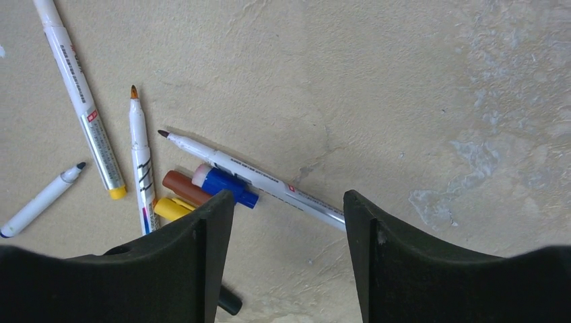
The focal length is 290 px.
In this photo, of the surface at (545, 110) and the surface at (124, 196), the more distant one is the surface at (124, 196).
Between the surface at (545, 110) and the surface at (416, 138), the distance is 6.9 centimetres.
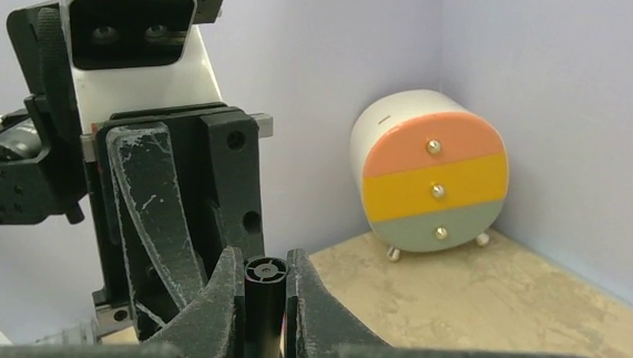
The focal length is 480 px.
In this photo, of the surface at (611, 26) and the surface at (486, 57), the more distant one is the surface at (486, 57).
Between the surface at (429, 16) and the surface at (611, 26), the distance is 31.4 centimetres.
